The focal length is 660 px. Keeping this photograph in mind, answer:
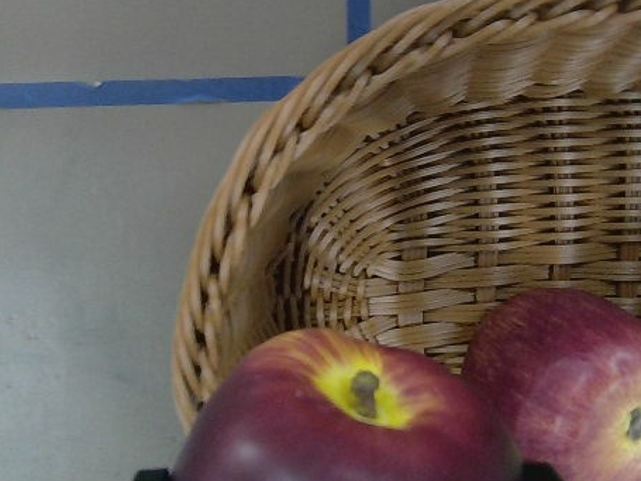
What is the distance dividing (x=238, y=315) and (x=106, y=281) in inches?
2.94

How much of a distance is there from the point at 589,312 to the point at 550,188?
0.211ft

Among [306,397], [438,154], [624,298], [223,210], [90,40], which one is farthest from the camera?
[624,298]

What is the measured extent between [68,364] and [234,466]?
179mm

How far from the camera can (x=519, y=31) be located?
21.4cm

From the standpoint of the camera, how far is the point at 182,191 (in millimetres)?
274

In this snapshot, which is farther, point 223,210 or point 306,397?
point 223,210

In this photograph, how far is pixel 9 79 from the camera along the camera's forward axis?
0.26 meters

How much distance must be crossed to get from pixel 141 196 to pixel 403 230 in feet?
0.37

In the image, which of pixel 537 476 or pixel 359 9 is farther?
pixel 359 9

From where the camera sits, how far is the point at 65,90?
0.26m

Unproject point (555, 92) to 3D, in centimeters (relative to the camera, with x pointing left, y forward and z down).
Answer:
(-9.7, 27.6, -6.1)

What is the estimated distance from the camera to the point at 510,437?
0.15 m

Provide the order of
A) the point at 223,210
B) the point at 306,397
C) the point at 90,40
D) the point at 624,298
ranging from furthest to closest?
the point at 624,298 > the point at 90,40 > the point at 223,210 > the point at 306,397

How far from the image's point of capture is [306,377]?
146 mm

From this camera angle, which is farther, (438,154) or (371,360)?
(438,154)

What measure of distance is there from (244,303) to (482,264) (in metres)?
0.11

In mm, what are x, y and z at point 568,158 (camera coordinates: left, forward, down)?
(-106, 286, -35)

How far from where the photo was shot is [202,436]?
0.14 m

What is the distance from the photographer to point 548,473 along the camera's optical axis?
5.60 inches

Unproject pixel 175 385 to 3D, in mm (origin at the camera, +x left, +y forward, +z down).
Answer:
(50, 222, 50)

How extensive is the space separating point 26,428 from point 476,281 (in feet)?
0.69

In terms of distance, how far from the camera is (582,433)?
0.23 m
